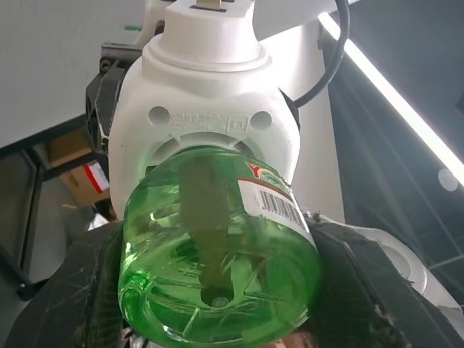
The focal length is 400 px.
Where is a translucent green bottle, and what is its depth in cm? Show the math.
Position in the image: (219, 278)
Edge pixels: (124, 243), (318, 259)
Size in pixels = √((318 − 124)² + (259 − 243)²) = 195 px
True size ≈ 4.0 cm
Depth = focal length × true size / size in pixels = 400 × 4.0 / 195 = 8.2 cm
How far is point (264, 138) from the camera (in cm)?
10.9
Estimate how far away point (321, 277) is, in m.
0.079
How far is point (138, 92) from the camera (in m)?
0.104
